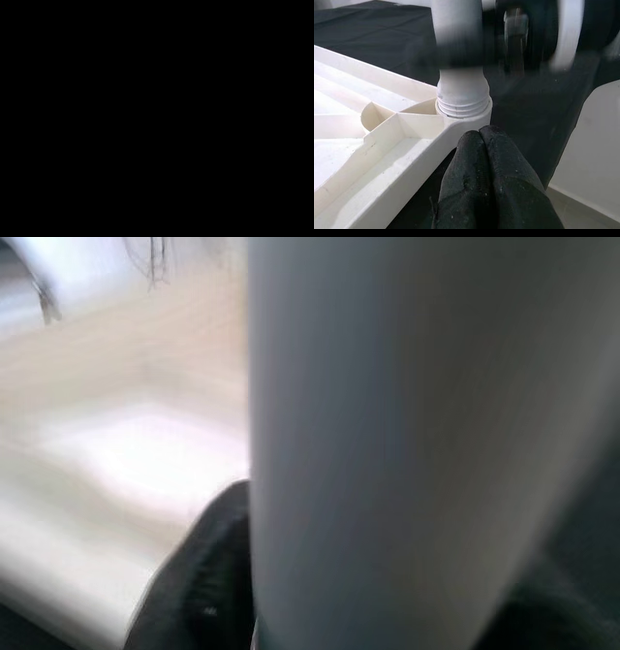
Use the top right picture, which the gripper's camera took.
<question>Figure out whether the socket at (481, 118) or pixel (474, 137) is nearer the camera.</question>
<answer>Pixel (474, 137).</answer>
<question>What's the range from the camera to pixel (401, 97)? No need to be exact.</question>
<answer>About 25 centimetres.</answer>
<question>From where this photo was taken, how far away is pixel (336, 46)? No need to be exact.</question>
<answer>About 44 centimetres.</answer>
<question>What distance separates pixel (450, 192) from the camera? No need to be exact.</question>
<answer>About 6 centimetres.</answer>
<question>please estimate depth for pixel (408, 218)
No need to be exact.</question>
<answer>About 15 centimetres.</answer>
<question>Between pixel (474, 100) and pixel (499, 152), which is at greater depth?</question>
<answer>Pixel (474, 100).</answer>
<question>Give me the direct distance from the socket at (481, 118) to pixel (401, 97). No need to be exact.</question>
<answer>About 12 centimetres.</answer>
